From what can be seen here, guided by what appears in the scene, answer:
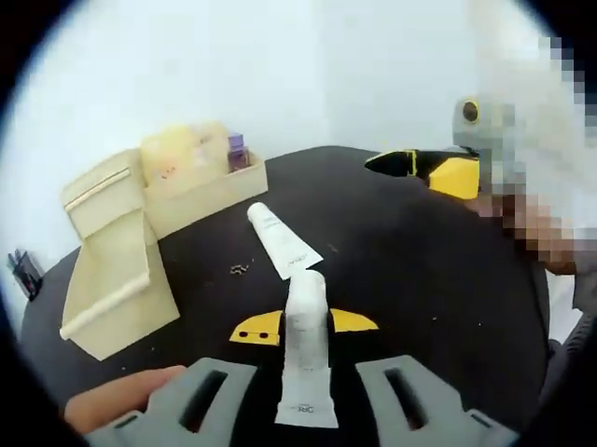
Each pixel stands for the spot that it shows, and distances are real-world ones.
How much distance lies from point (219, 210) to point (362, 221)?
0.223 metres

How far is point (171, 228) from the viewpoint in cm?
25.7

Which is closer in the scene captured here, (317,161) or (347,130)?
(317,161)

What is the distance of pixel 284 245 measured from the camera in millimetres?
203

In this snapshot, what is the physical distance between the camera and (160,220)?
24.0 cm

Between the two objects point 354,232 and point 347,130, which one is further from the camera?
point 347,130

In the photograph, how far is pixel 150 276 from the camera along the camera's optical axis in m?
0.115

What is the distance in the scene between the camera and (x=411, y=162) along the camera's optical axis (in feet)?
0.553

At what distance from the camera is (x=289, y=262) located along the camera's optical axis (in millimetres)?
189

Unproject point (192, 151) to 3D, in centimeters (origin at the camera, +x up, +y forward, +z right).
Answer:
(14.4, 32.9, -21.7)

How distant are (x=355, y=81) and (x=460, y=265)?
0.580 m

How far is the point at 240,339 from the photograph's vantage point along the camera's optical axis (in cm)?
7.5

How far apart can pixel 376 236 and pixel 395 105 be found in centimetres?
44.1

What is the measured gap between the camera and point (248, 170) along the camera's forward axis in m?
0.313

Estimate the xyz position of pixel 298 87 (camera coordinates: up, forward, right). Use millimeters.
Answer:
(429, 511, -14)

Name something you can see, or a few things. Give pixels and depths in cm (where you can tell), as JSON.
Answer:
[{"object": "purple bottle", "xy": [237, 152], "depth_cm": 31.0}, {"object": "white cosmetic tube", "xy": [306, 349], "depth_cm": 8.6}, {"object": "beige drawer", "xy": [117, 265]}, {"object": "black table", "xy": [420, 270], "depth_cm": 16.7}]

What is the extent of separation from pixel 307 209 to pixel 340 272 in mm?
126

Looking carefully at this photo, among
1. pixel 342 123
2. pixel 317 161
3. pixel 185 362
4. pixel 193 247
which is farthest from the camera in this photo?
pixel 342 123
